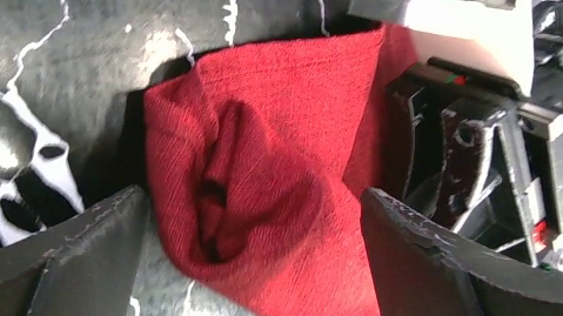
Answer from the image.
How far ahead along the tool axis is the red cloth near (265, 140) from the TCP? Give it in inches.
0.9in.
